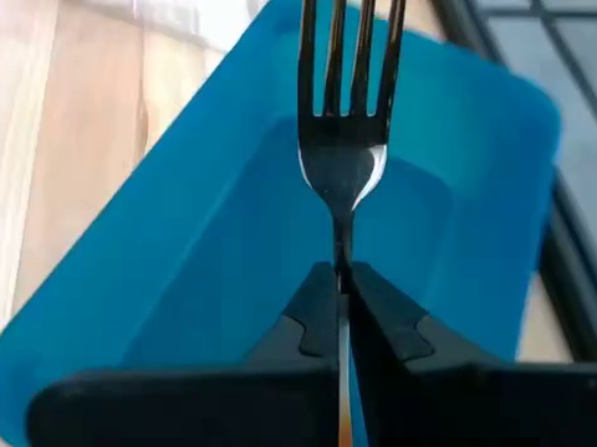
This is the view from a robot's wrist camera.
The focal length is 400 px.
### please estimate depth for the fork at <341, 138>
About 9.8cm

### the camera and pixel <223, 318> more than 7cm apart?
Yes

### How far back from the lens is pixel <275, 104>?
About 21.7cm

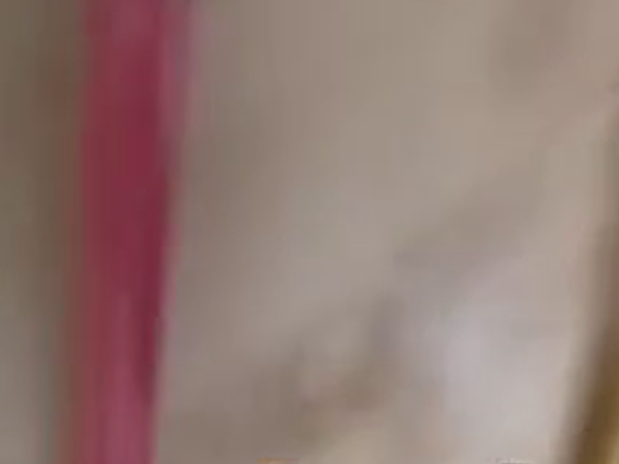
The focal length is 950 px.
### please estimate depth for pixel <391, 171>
About 14.0cm

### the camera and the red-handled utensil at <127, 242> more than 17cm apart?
No

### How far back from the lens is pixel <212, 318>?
About 13.7cm

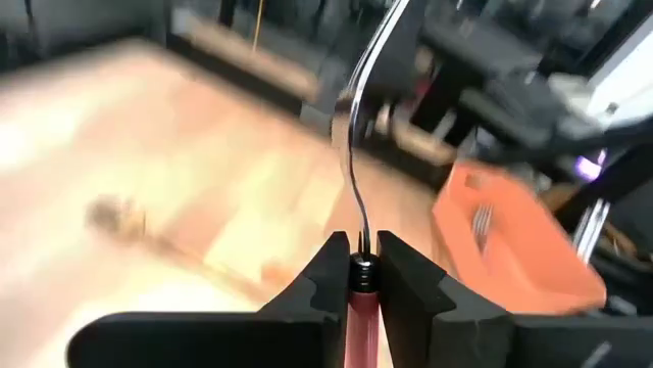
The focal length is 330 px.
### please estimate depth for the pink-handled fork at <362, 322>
About 9.3cm

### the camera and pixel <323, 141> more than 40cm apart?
Yes

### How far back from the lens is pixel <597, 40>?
About 297.6cm

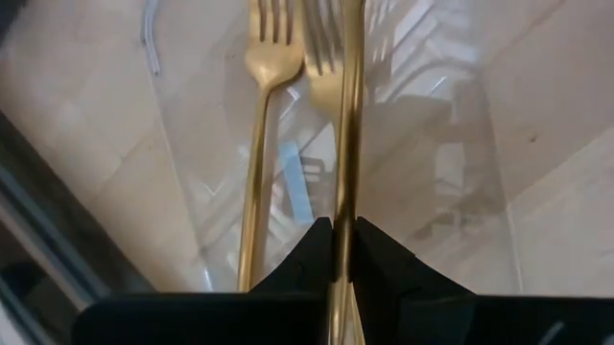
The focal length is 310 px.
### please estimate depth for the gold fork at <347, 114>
About 13.1cm

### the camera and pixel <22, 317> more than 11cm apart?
Yes

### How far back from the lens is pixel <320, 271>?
About 6.6cm

